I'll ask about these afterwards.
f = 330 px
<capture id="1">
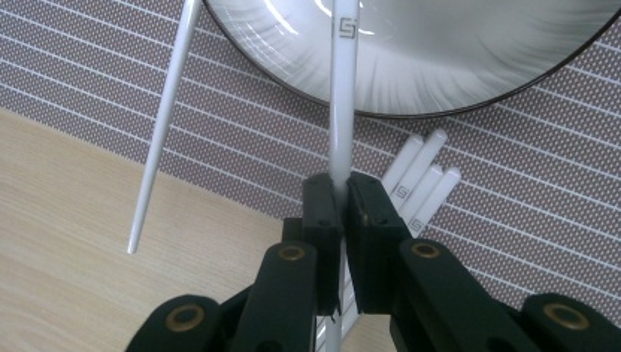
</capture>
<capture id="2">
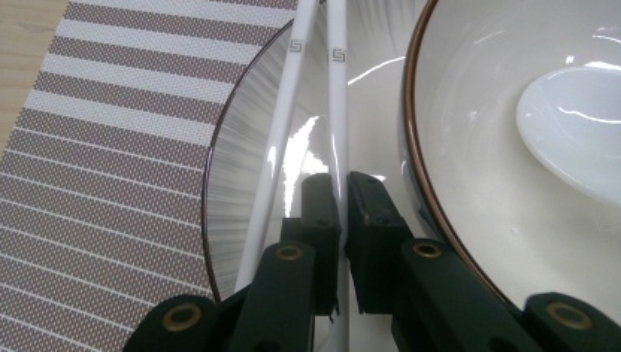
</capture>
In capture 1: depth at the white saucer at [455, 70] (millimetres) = 138
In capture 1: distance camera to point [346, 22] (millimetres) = 83
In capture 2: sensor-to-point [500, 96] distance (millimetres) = 119
